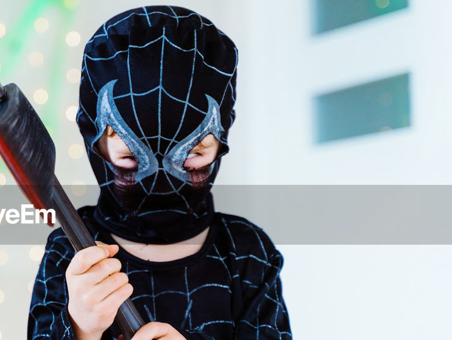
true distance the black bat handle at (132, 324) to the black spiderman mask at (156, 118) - 21.9 cm
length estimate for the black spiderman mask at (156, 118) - 23.9 cm
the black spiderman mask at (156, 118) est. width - 15.7 cm
